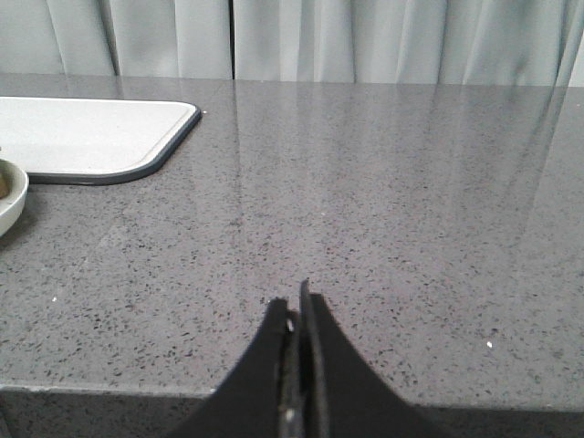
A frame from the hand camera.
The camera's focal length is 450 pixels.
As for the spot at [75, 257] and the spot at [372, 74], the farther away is the spot at [372, 74].
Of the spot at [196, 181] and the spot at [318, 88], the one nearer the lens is the spot at [196, 181].
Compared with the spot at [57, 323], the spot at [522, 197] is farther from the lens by 13.8cm.
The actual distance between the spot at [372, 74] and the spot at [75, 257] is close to 58.2cm.
